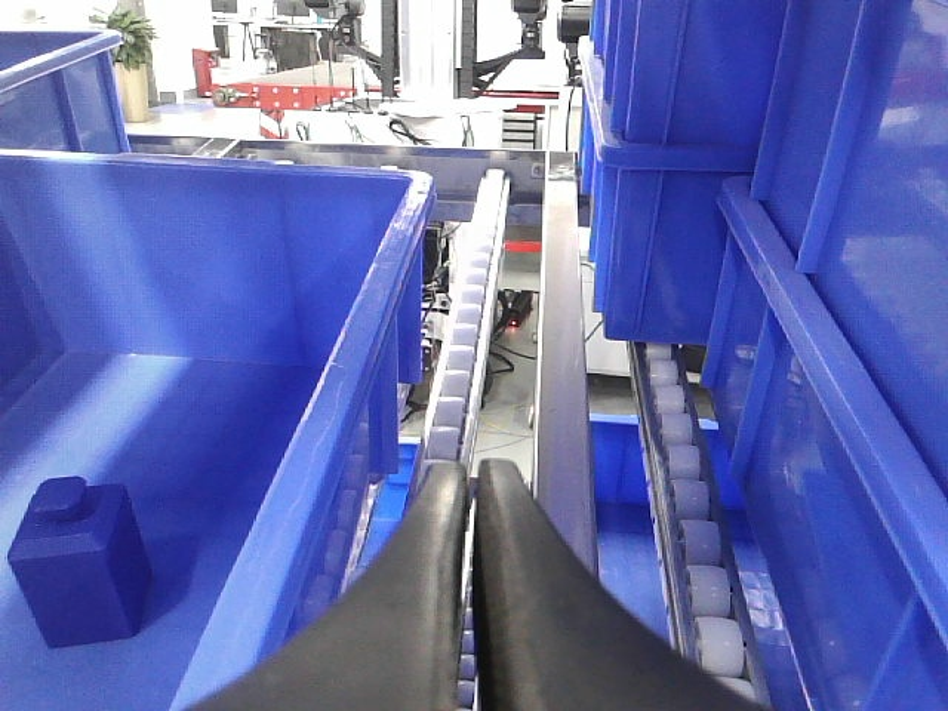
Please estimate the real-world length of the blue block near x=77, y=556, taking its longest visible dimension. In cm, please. 9 centimetres
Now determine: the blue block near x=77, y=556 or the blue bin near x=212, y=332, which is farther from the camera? The blue bin
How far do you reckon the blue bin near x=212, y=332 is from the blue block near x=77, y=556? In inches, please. 10 inches
